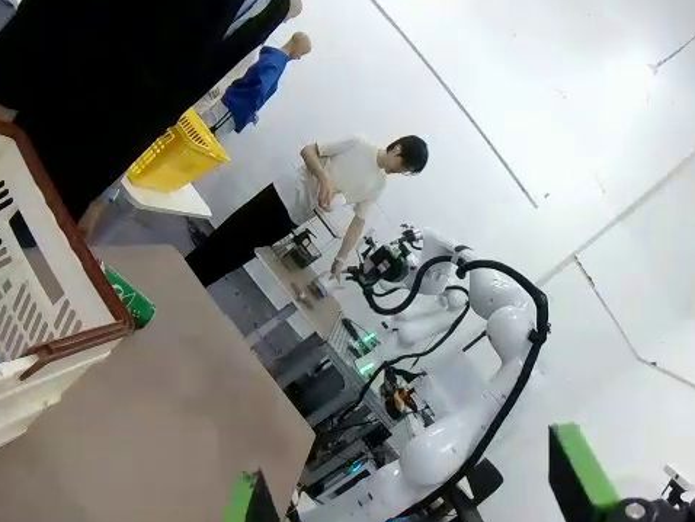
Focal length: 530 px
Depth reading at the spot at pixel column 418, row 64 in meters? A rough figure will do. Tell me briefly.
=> About 3.7 meters.
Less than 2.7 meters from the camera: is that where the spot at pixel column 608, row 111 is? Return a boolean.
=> False
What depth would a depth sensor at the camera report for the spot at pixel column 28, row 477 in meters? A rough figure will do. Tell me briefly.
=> 0.4 meters.
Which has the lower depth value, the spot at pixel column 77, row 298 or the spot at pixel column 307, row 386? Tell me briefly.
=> That would be the spot at pixel column 77, row 298.
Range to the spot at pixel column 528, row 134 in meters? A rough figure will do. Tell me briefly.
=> Looks like 3.7 meters.
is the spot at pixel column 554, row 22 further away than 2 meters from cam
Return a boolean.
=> True
